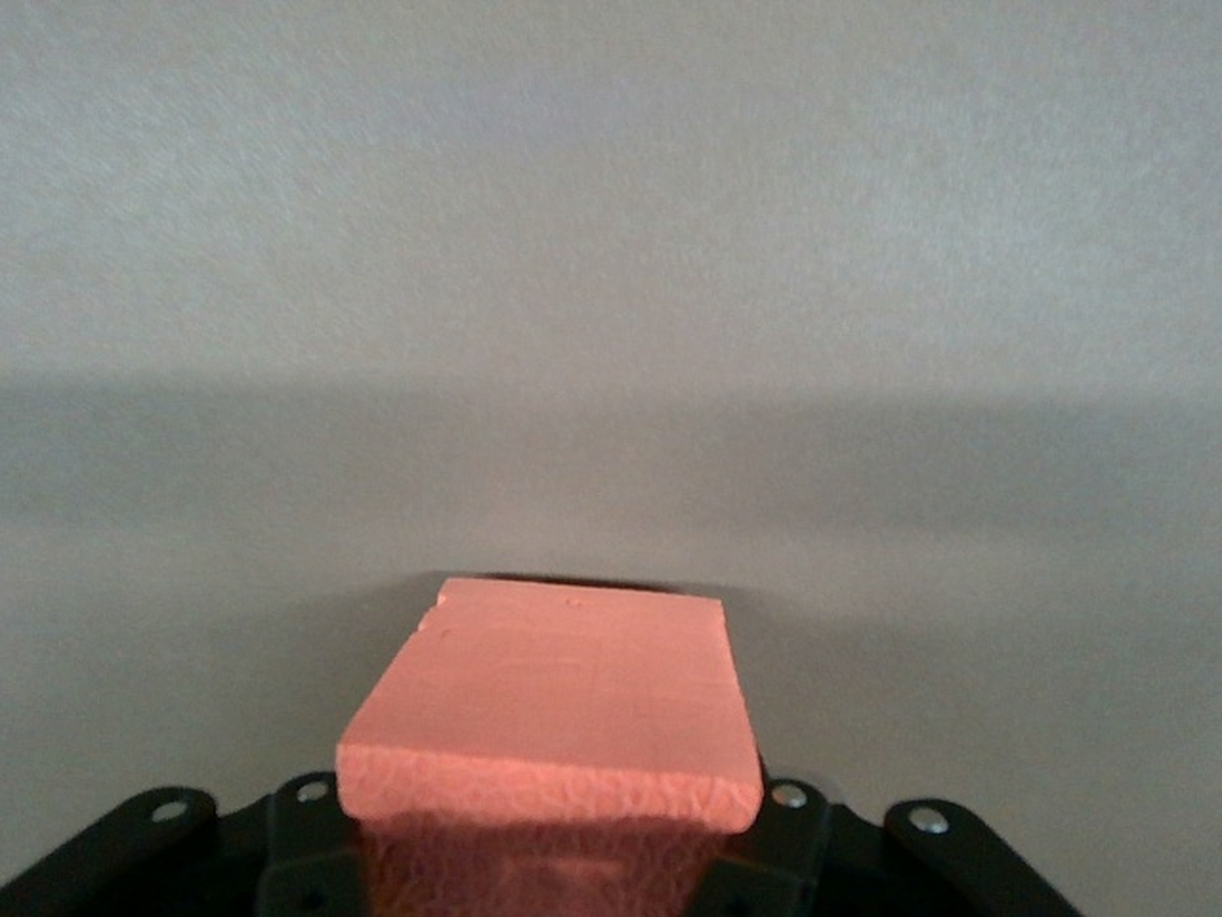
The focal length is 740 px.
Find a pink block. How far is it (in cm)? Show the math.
Location: (548, 755)
Endpoints: (338, 747), (755, 747)
Apparent size = 755 - 338 = 417 px
True size ≈ 5.9 cm
Distance = focal length · true size / apparent size = 740 · 5.9 / 417 = 10.5 cm
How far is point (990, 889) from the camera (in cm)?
9.2
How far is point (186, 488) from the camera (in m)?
0.16
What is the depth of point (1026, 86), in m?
0.15
